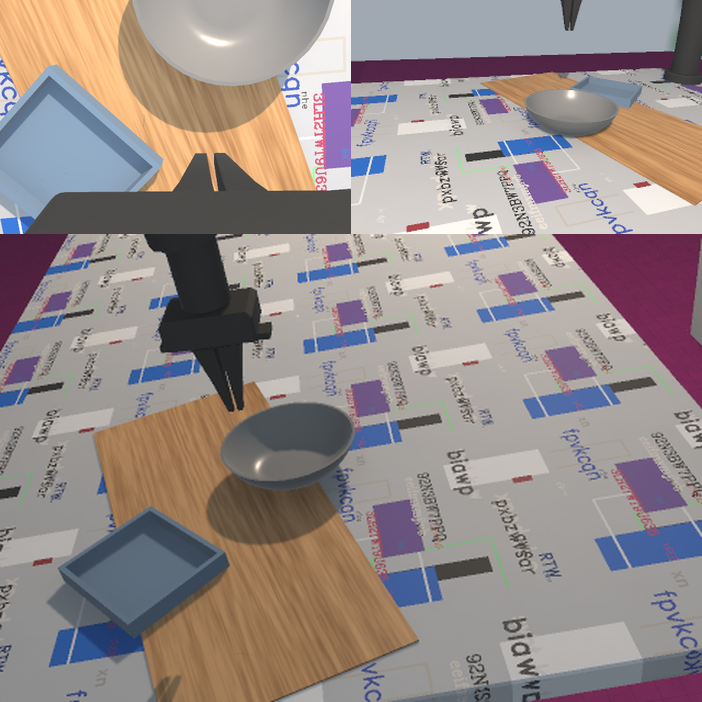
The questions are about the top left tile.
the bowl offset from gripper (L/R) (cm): right: 2.7
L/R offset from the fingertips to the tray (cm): left: 12.0
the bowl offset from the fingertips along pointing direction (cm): 13.6
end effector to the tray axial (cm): 13.4
